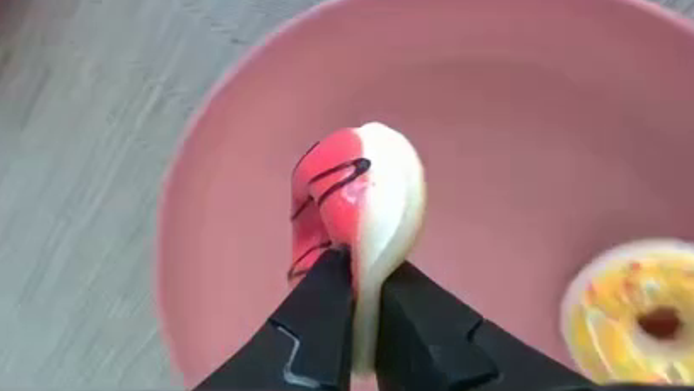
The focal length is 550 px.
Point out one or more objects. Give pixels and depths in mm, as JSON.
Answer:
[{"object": "yellow-iced donut", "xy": [664, 311], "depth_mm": 150}, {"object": "red-iced donut", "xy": [354, 198], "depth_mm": 97}]

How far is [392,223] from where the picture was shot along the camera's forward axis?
9.4 cm

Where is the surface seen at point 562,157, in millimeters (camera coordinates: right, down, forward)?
(61, -11, 160)

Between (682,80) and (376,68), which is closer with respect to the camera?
(682,80)

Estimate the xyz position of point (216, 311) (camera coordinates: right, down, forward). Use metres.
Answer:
(-0.046, 0.041, 0.194)

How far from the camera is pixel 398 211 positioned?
0.309ft

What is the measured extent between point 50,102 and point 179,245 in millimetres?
90

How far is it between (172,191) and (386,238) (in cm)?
9.8

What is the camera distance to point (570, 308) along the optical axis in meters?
0.162

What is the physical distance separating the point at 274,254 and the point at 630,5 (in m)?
0.126

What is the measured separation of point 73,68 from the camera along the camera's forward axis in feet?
0.679

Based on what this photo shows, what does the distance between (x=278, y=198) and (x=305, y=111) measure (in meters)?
0.032

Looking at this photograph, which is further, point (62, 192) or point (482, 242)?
point (62, 192)

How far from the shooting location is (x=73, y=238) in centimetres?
22.9

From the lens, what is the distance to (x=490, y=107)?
0.523 feet

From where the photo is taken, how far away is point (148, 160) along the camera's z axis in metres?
0.208

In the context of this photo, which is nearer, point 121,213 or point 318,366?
point 318,366

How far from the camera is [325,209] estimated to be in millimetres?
102
